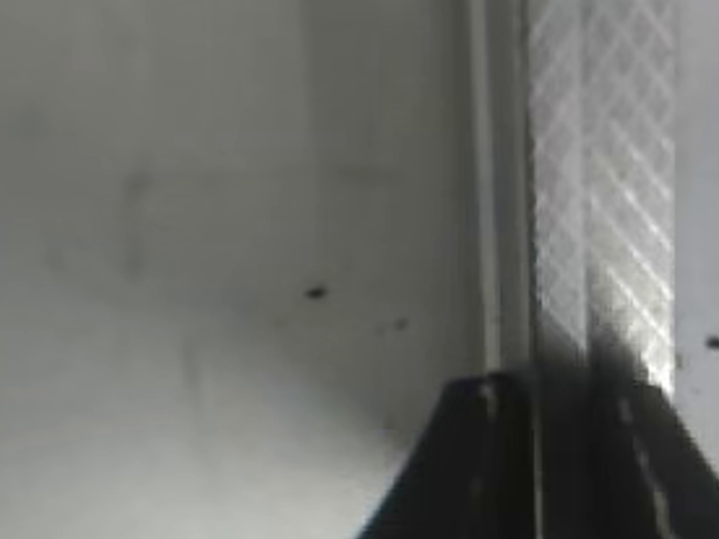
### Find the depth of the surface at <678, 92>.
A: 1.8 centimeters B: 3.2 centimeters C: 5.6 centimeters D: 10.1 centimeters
D

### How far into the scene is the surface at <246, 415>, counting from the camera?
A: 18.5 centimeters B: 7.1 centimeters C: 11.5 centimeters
C

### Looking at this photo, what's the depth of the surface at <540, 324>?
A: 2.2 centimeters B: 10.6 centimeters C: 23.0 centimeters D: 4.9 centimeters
B

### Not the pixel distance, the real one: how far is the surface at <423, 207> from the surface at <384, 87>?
1.1 centimeters.

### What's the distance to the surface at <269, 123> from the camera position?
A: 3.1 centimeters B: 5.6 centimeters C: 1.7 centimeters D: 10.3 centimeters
D

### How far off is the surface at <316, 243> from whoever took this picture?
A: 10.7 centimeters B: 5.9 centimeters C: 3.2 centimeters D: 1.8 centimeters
A

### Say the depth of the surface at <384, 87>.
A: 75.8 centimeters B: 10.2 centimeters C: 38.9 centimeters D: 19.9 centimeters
B

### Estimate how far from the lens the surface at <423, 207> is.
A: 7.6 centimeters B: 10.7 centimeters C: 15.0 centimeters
B

